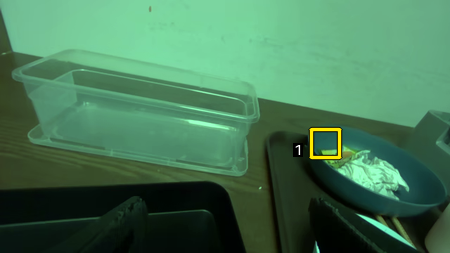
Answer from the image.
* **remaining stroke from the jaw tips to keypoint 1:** 299 mm.
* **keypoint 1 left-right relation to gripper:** Right.
